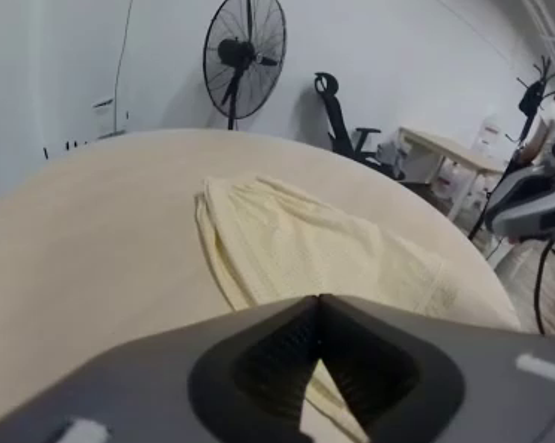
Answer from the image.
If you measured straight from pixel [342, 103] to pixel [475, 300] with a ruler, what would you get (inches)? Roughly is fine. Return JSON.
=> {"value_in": 73}
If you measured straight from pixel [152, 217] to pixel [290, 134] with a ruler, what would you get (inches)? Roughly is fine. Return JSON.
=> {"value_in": 66}
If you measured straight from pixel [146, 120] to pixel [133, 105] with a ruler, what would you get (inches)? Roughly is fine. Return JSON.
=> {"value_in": 6}
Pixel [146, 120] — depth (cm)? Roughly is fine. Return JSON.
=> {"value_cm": 146}
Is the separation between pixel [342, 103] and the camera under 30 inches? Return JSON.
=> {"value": false}
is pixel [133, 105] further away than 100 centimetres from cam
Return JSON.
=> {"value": true}
